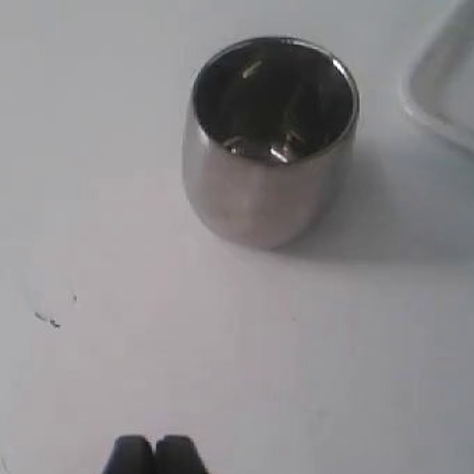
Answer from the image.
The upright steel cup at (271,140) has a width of 67 millimeters.
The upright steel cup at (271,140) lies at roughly 329 millimeters from the camera.
